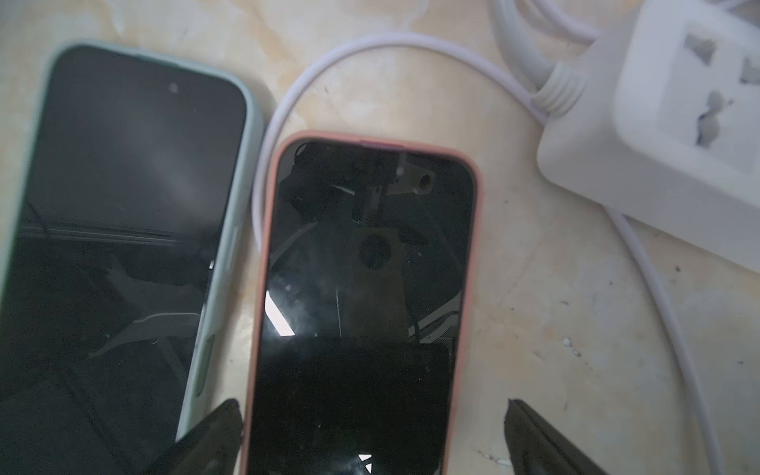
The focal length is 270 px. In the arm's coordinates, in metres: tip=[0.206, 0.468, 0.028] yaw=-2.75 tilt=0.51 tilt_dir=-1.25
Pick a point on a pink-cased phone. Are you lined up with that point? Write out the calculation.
Pink-cased phone: at (370, 142)
Where the gripper would land: (376, 387)
Error right in the image ≈ -0.003 m
Error up in the image ≈ 0.089 m
Image right, in the arm's axes = (cos(yaw), sin(yaw)) = (cos(-2.75), sin(-2.75)) = (-0.924, -0.382)
Image up, in the arm's axes = (-sin(yaw), cos(yaw)) = (0.382, -0.924)
Move = error right × image right + error up × image up = -0.003 × (-0.924, -0.382) + 0.089 × (0.382, -0.924) = (0.037, -0.081) m
New position = tip + move = (0.206, 0.468) + (0.037, -0.081) = (0.243, 0.387) m
Distance to move = √(0.037² + (-0.081)²) = 0.089 m
Lined up (within 0.02 m)? 0.089 ≥ 0.02, so no
